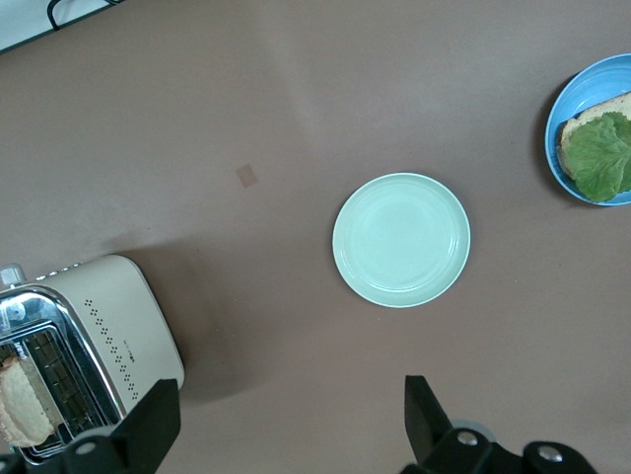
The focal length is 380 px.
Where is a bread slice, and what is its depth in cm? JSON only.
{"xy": [22, 400], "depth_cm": 42.6}
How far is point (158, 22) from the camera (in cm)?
53.5
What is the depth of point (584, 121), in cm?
51.8
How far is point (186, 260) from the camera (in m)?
0.599
